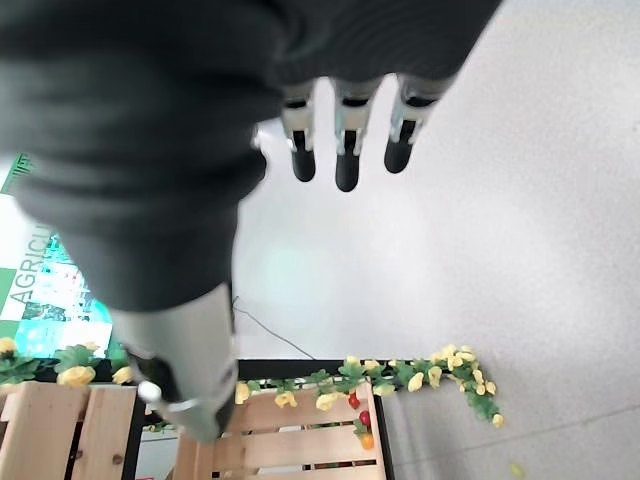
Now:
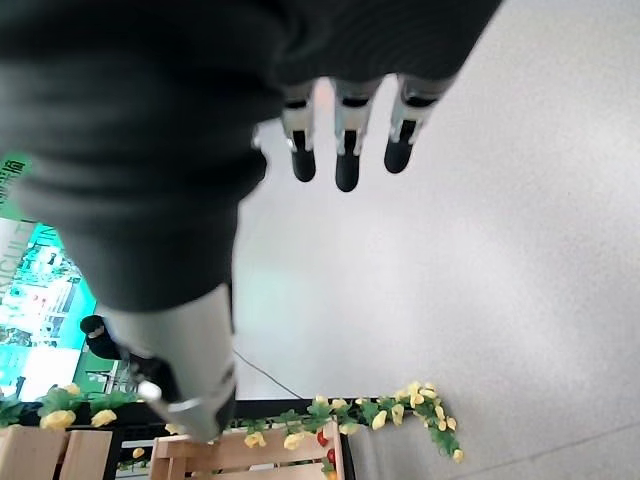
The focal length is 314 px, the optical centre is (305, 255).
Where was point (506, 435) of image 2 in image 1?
[554, 398]
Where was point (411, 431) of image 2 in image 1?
[445, 395]
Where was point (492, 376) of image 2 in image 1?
[539, 337]
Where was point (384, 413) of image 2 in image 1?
[421, 375]
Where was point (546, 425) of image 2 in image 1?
[601, 387]
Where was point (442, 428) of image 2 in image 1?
[480, 392]
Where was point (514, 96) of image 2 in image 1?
[568, 26]
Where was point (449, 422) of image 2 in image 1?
[488, 386]
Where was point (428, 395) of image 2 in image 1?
[466, 358]
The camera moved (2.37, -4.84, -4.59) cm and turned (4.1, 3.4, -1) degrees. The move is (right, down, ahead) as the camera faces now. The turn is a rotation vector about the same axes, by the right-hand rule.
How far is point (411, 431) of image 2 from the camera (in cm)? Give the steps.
Same point in image 1: (445, 395)
Lens distortion: small
Without the rotation = (445, 395) rotated by (-4.1, -3.4, 1) degrees = (425, 421)
Shift in x = 425 − 411 = 14 px
Pixels from centre = 425 − 305 = 120 px
Depth = (focal length × move right − pixels from centre × move ahead) ÷ shift = (314 × 2.37 − 120 × (-4.59)) ÷ 14 = (744.18 − (-550.8)) ÷ 14 = 1294.98 ÷ 14 = 92.5 cm
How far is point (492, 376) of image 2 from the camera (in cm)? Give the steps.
Same point in image 1: (539, 337)
Lens distortion: small
Without the rotation = (539, 337) rotated by (-4.1, -3.4, 1) degrees = (514, 361)
Shift in x = 514 − 492 = 22 px
Pixels from centre = 514 − 305 = 209 px
Depth = (focal length × move right − pixels from centre × move ahead) ÷ shift = (314 × 2.37 − 209 × (-4.59)) ÷ 22 = (744.18 − (-959.31)) ÷ 22 = 1703.49 ÷ 22 = 77.4 cm
